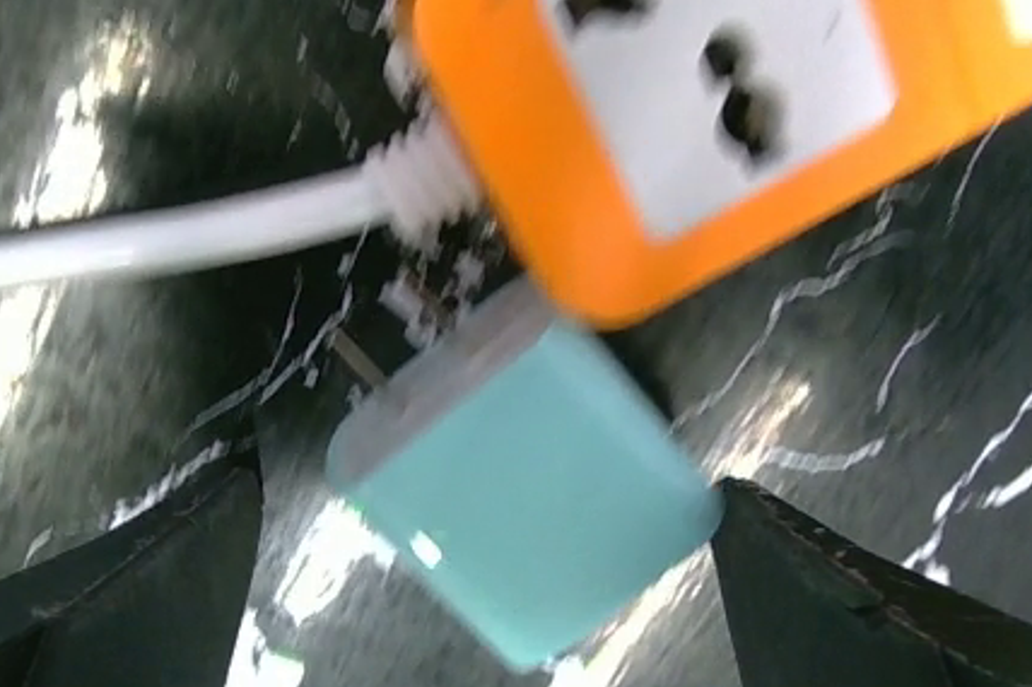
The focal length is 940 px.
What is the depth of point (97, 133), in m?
0.13
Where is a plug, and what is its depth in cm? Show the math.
Location: (524, 478)
Endpoints: (418, 357), (626, 604)
Size in the image = √((626 − 418)² + (604 − 357)²) = 323 px
Real size ≈ 4.7 cm
Depth = focal length × real size / size in the image = 940 × 4.7 / 323 = 13.7 cm
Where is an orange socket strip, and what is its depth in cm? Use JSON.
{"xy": [963, 44], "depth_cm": 11.0}
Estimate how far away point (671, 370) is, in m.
0.15
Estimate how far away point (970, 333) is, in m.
0.16
